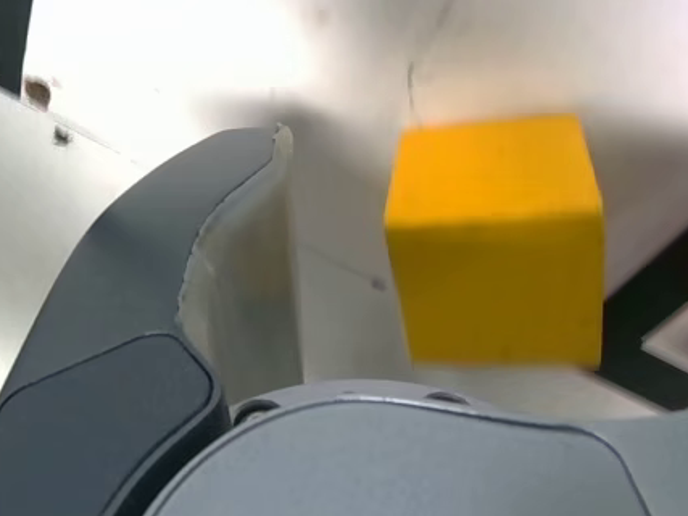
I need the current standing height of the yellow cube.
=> In this pose, the height of the yellow cube is 43 mm.
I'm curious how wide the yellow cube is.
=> The width across the yellow cube works out to 39 mm.
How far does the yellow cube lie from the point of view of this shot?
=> In this image, the depth of the yellow cube is roughly 117 mm.
